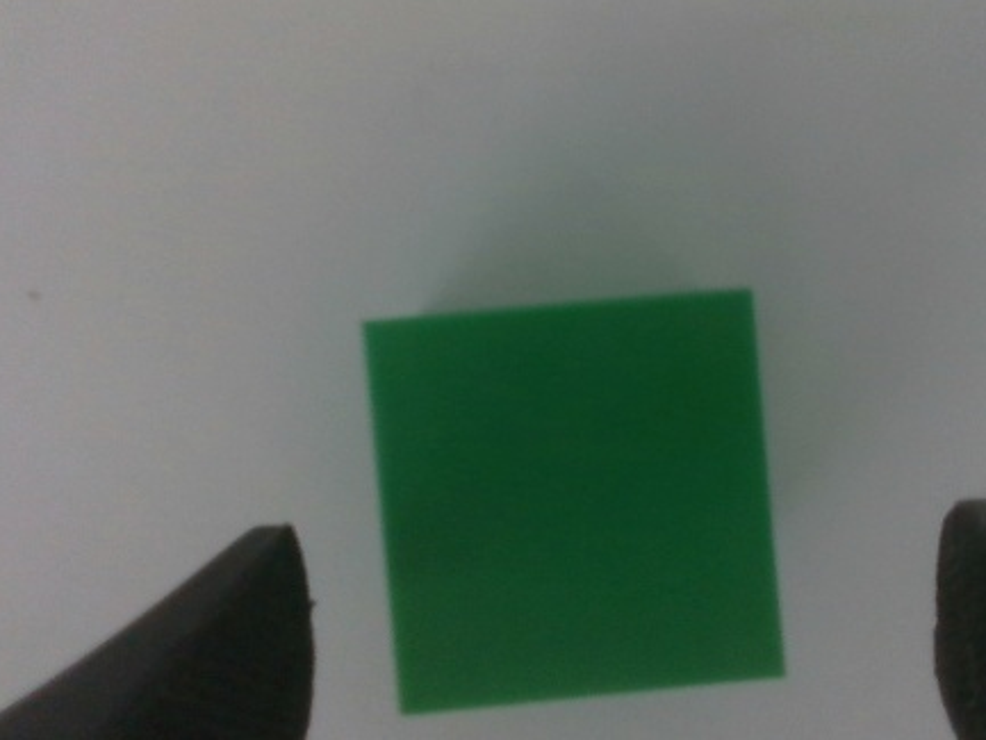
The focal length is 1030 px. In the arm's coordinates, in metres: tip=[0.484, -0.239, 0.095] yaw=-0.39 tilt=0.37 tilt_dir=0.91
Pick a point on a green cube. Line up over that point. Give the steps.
Green cube: at (568, 413)
Going straight down, the gripper lands at: (605, 536)
Gap right in the picture ~ -0.005 m
Gap up in the picture ~ 0.018 m
Picture right, in the arm's axes = (cos(yaw), sin(yaw)) = (cos(-0.39), sin(-0.39)) = (0.925, -0.380)
Picture up, in the arm's axes = (-sin(yaw), cos(yaw)) = (0.380, 0.925)
Move = gap right * picture right + gap up * picture up = -0.005 * (0.925, -0.380) + 0.018 * (0.380, 0.925) = (0.002, 0.019) m
Goal = tip + move = (0.484, -0.239) + (0.002, 0.019) = (0.486, -0.220) m
Distance to move = sqrt(0.002**2 + 0.019**2) = 0.019 m
Lined up before the move (within 0.02 m)? 0.019 < 0.02, so yes
